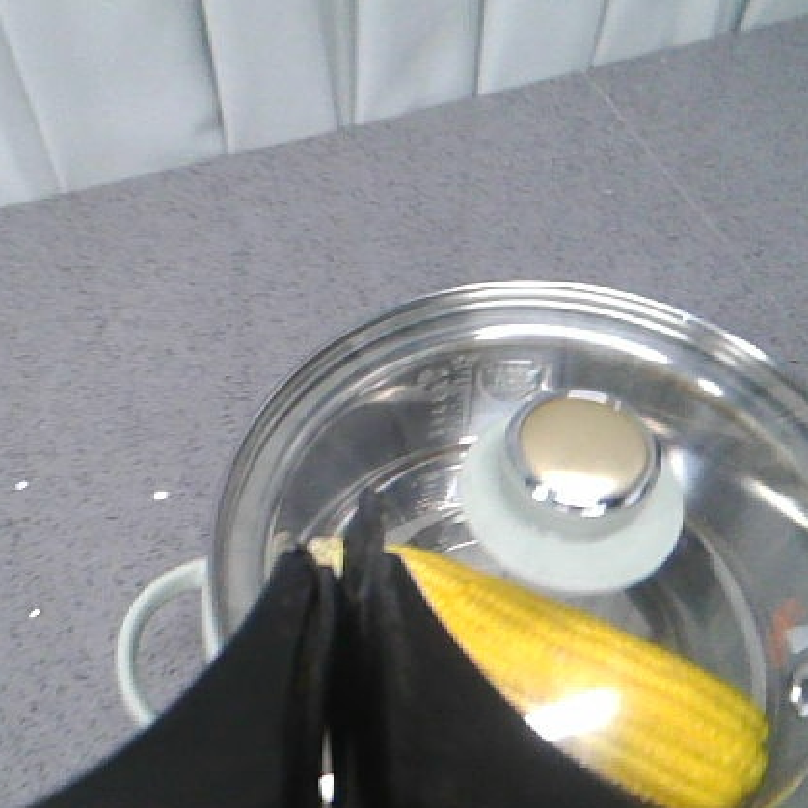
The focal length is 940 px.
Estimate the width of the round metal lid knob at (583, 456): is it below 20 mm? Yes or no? No.
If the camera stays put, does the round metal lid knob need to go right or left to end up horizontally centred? left
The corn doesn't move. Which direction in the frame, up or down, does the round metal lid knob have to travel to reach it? down
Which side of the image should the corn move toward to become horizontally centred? left
